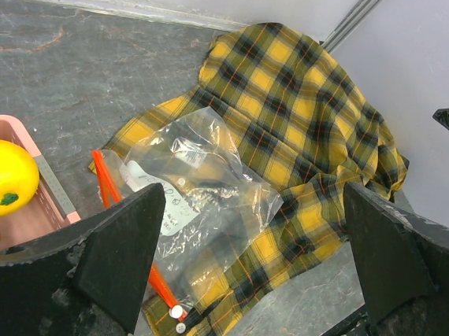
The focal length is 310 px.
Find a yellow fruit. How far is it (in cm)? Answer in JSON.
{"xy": [14, 177], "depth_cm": 30.3}
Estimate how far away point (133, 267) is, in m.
0.110
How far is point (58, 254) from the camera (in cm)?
6.9
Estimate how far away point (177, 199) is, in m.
0.422
